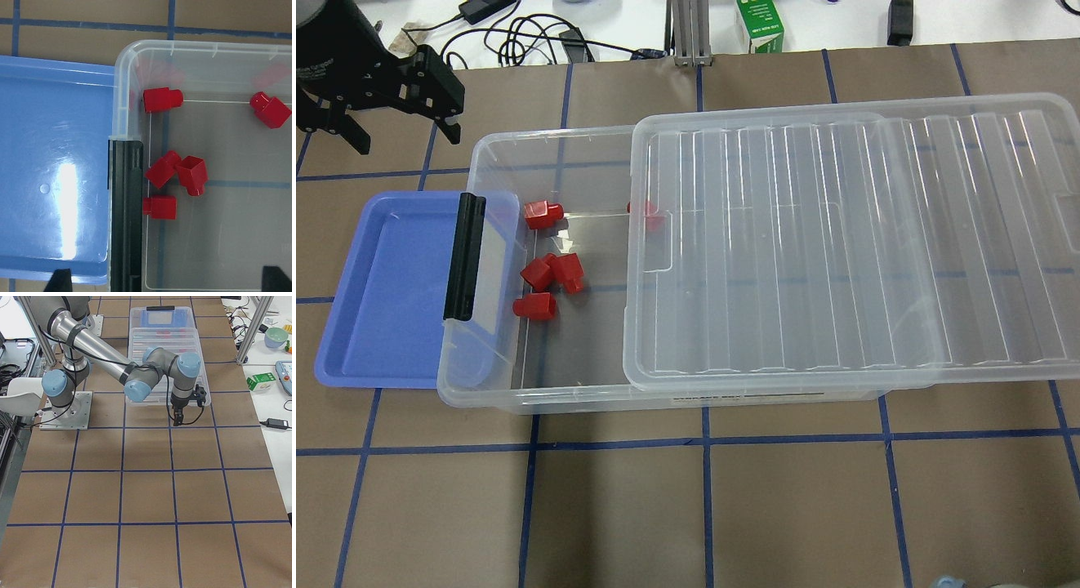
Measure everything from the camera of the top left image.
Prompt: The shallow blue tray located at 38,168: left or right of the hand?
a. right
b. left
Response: b

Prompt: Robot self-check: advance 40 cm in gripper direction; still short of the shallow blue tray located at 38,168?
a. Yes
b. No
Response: b

